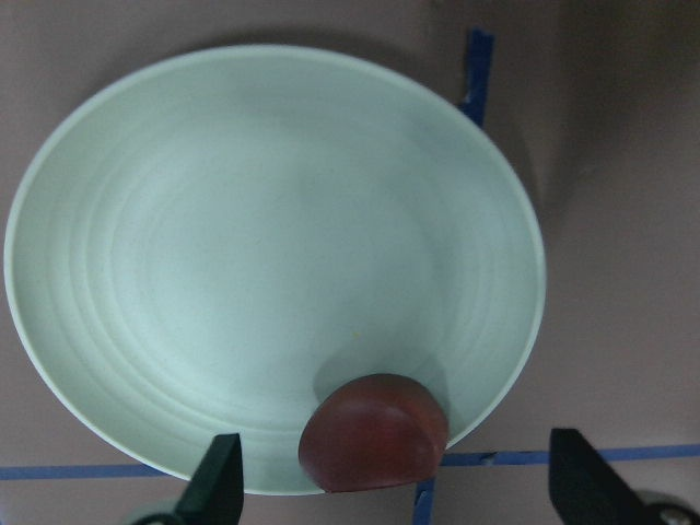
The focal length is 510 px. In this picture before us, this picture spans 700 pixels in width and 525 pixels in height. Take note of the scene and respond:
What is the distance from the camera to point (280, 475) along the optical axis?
24.0cm

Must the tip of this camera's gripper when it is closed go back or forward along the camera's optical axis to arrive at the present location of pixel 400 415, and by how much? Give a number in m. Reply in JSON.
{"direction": "forward", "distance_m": 0.045}

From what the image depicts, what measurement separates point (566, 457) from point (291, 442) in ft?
0.467

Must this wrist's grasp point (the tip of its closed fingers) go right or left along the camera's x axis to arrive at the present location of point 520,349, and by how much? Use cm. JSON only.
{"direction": "right", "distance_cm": 5.6}

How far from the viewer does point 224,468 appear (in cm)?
12.8

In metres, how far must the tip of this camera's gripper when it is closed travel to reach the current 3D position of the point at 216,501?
0.060

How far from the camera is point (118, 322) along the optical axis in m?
0.213

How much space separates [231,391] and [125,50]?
0.486ft

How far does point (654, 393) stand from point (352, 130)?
0.682 ft

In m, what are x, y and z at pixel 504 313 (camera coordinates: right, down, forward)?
(0.062, 0.020, 0.209)

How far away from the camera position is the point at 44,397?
0.239m

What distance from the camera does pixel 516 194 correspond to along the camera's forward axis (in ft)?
0.569

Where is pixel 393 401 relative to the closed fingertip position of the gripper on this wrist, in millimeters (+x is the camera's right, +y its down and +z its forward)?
(4, -1, 49)

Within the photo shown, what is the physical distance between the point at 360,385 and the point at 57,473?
171mm

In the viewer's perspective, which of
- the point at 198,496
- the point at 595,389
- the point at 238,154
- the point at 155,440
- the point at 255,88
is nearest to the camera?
the point at 198,496

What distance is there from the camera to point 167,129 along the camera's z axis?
17.6 centimetres

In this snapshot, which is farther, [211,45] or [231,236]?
[231,236]

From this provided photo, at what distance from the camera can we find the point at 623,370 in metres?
0.251

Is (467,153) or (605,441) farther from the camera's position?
(605,441)

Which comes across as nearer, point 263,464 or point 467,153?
point 467,153

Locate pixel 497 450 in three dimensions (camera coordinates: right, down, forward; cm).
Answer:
(7.8, 10.0, 27.3)

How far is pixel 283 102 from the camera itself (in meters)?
0.171

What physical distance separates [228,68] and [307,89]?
0.026 meters

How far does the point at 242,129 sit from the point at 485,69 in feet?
0.291

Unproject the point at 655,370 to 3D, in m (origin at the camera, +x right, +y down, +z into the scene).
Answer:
(0.151, 0.053, 0.252)

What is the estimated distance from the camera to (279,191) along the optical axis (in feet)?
0.635

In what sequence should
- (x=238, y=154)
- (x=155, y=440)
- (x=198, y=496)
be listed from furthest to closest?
(x=155, y=440), (x=238, y=154), (x=198, y=496)
